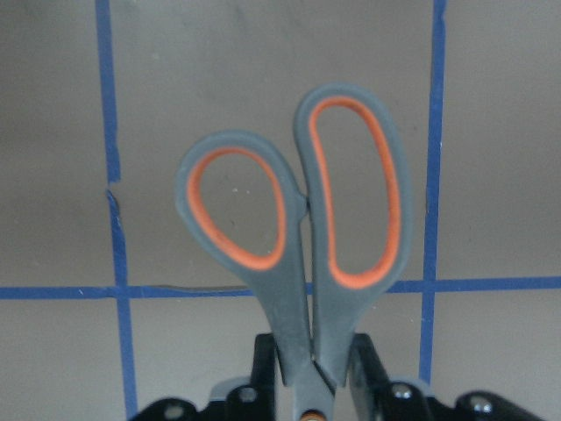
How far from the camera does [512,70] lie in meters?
0.296

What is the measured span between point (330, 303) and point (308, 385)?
0.033 meters

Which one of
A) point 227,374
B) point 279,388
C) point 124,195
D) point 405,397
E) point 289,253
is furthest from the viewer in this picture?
point 227,374

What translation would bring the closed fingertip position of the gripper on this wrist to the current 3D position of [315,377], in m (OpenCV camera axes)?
(0.000, 0.002, -0.013)

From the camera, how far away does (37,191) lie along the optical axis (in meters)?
0.301

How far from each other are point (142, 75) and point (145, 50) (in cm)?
1.8

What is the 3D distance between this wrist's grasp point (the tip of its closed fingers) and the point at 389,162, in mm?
167

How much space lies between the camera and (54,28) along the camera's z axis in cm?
28.5

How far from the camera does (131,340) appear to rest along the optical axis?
12.57 inches

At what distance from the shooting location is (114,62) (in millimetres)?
290

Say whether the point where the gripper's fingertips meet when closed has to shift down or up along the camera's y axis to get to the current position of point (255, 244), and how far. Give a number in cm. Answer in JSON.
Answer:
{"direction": "up", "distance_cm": 3.3}

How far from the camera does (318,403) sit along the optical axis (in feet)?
0.490

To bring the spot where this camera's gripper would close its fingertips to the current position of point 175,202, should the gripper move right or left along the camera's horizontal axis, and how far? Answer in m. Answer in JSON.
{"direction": "left", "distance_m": 0.089}

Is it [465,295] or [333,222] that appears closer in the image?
[333,222]

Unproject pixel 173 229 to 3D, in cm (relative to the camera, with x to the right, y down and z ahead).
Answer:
(-8.2, 1.3, 30.8)

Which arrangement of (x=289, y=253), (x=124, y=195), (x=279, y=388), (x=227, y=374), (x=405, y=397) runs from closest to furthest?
(x=405, y=397) → (x=289, y=253) → (x=279, y=388) → (x=124, y=195) → (x=227, y=374)

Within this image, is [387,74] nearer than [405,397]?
No

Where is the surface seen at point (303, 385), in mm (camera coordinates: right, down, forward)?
(8, 63, 148)

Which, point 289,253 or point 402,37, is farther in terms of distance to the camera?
point 402,37

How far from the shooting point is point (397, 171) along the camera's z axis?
0.284m

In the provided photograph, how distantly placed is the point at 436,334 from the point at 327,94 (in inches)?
8.10

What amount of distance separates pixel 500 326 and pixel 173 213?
0.894ft

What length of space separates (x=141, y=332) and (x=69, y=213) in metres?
0.106

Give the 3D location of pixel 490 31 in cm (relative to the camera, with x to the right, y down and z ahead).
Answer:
(15.0, -13.0, 29.2)

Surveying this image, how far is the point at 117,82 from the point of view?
0.291 m

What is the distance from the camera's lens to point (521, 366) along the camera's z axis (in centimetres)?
32.9

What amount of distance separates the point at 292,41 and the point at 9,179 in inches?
9.08
